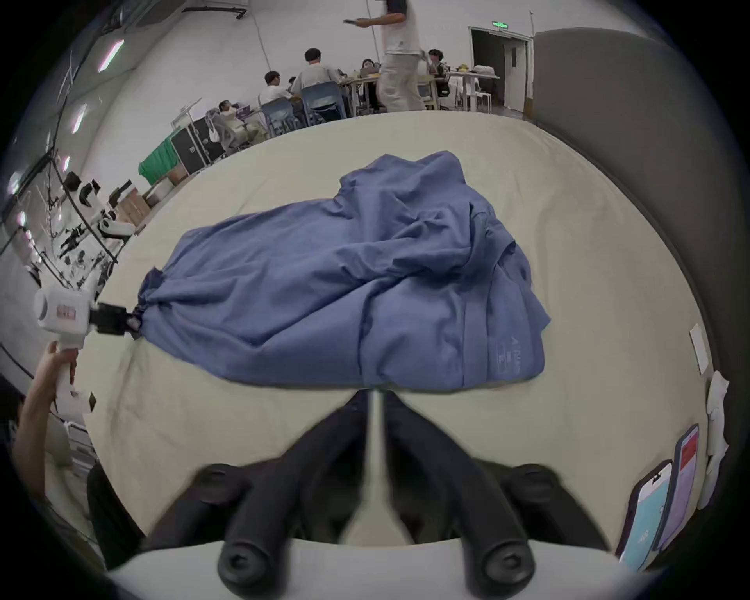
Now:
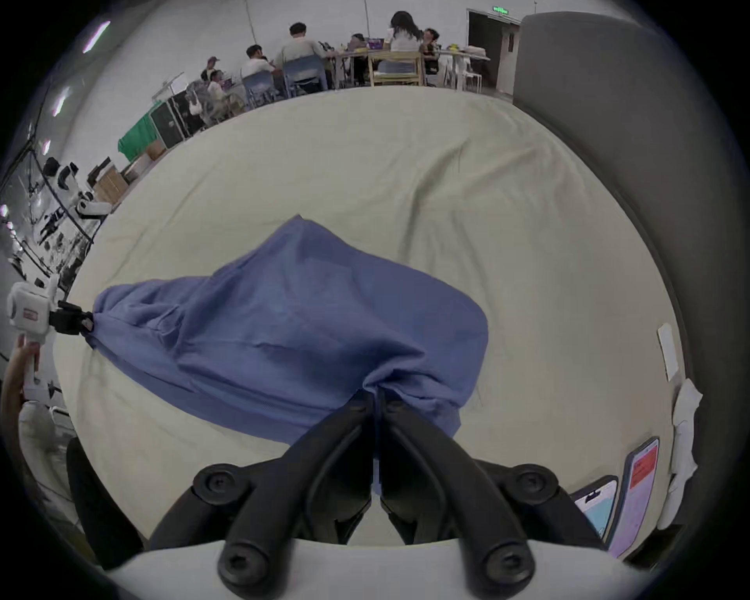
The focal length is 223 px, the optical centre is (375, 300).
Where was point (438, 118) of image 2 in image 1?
[480, 147]
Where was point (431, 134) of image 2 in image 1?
[481, 166]
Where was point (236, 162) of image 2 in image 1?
[282, 190]
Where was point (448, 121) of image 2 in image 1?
[490, 151]
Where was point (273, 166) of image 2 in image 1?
[330, 196]
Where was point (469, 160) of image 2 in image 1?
[524, 194]
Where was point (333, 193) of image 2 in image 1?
hidden
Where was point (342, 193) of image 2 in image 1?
hidden
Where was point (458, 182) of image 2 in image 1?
[523, 218]
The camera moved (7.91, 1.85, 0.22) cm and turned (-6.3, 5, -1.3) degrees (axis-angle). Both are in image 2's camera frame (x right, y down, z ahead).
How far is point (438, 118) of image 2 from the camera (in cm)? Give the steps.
In image 1: (480, 147)
Lens distortion: too large to triangulate
Depth by eye ≈ 40.1 cm
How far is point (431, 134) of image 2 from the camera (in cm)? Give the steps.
In image 1: (481, 166)
Lens distortion: too large to triangulate
Depth by eye ≈ 34.4 cm
